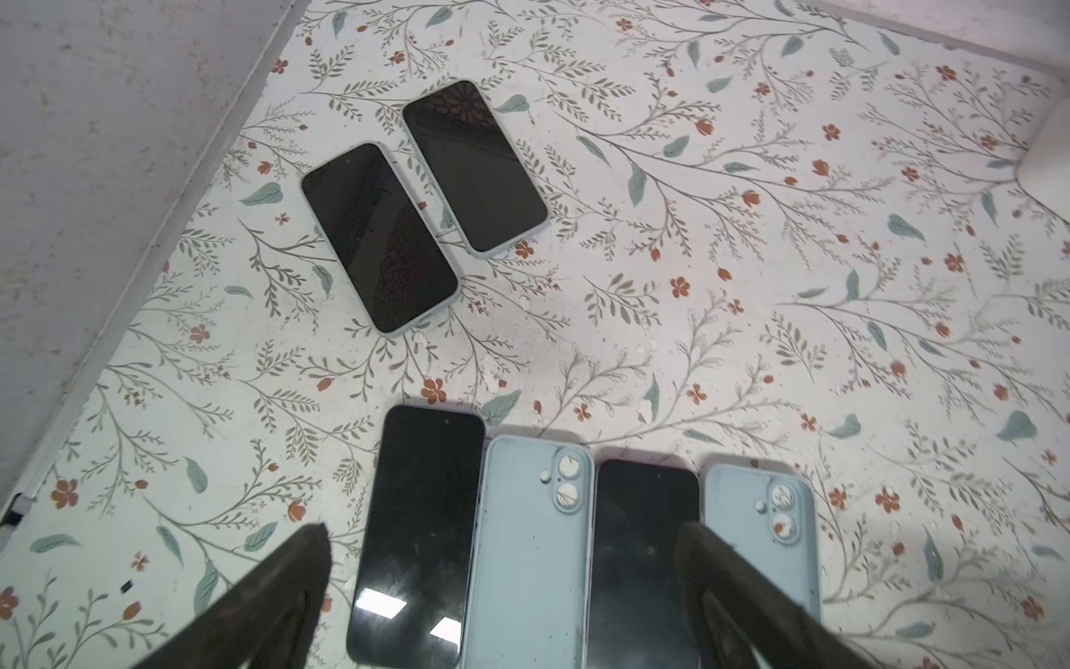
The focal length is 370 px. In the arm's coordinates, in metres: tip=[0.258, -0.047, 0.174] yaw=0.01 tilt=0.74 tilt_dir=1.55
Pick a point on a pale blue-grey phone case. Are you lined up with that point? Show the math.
Pale blue-grey phone case: pixel (744, 514)
Spot straight below the gripper: (493, 481)
Gap right in the picture ≈ 0.173 m
Gap up in the picture ≈ -0.022 m
Picture right, in the arm's axes = (cos(yaw), sin(yaw)) = (cos(0.01), sin(0.01)) = (1.000, 0.010)
Picture up, in the arm's axes = (-sin(yaw), cos(yaw)) = (-0.010, 1.000)
Move = gap right * picture right + gap up * picture up = 0.173 * (1.000, 0.010) + (-0.022) * (-0.010, 1.000) = (0.173, -0.020) m
Goal = tip + move = (0.258, -0.047) + (0.173, -0.020) = (0.431, -0.067) m
Distance to move = sqrt(0.173^2 + (-0.020)^2) = 0.174 m
Lined up (within 0.02 m)? 0.174 >= 0.02, so no
